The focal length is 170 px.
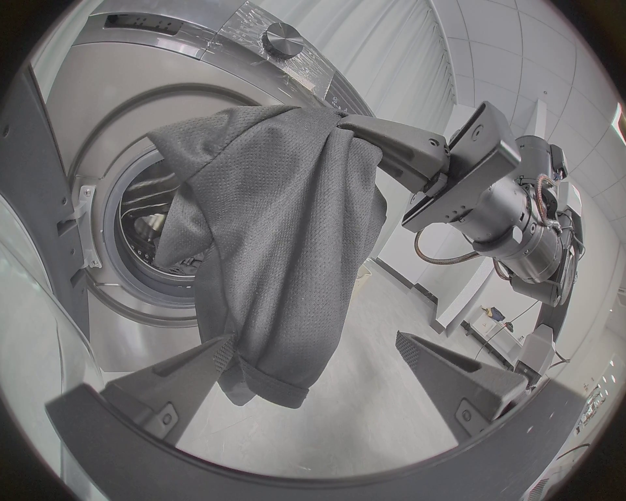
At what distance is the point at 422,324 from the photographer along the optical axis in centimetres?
141.5

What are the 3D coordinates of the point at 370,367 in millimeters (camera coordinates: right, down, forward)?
(301, 607, 743)

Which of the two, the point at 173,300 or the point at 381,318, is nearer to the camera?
the point at 173,300

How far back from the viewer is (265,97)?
188 mm

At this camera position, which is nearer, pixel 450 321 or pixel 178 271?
pixel 178 271

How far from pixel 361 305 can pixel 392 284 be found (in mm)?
951

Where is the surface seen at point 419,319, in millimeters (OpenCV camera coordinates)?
(1089, 712, 1488)

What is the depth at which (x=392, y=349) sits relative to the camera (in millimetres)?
931

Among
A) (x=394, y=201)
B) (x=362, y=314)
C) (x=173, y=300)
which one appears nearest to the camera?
(x=173, y=300)

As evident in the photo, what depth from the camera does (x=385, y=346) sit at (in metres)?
0.930

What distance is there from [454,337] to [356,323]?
1.509 m

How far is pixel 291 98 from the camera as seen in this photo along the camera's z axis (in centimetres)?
20.6

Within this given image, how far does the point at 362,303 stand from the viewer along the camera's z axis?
129.1cm

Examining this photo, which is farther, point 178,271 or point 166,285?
point 178,271

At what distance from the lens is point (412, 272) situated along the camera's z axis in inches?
85.83

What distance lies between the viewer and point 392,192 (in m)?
1.676

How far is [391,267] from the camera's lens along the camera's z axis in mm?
2378

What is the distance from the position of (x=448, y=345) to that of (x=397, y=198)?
5.553 ft

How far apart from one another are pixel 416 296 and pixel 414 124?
2071 millimetres

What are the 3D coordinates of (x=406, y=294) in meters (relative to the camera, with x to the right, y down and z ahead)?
(1.202, 0.568, 1.965)

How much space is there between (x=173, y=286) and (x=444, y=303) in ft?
7.485

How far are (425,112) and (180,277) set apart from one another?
2291 mm

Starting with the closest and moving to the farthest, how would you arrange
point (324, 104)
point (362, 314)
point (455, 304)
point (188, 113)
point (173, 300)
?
point (188, 113) → point (324, 104) → point (173, 300) → point (362, 314) → point (455, 304)
